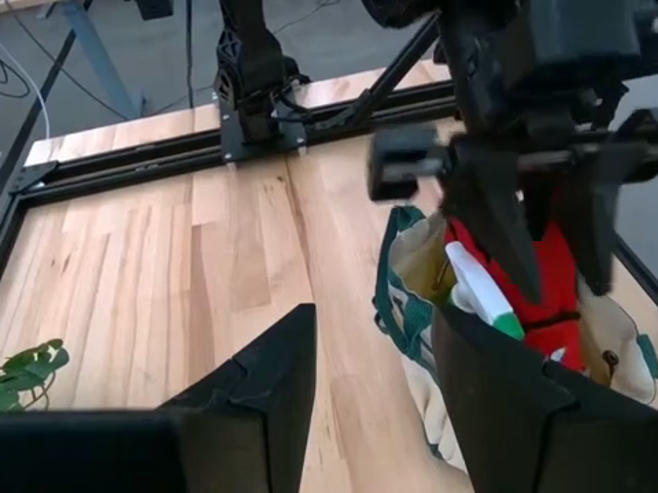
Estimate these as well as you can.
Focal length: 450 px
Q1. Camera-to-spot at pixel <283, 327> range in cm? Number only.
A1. 9.1

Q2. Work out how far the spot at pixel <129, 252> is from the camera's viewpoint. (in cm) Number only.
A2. 57.7

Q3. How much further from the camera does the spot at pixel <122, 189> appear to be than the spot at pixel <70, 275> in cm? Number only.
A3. 10.3

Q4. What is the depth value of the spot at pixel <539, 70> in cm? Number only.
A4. 20.4

